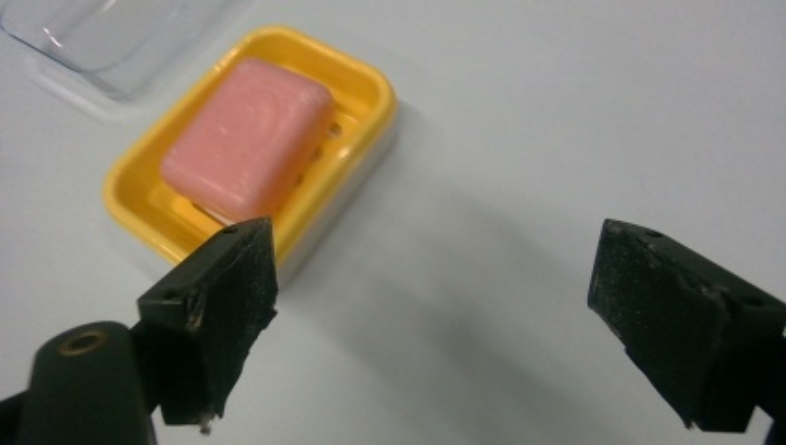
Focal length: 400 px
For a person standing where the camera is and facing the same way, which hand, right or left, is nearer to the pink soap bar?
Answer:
Left
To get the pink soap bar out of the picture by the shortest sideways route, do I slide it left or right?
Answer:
Left
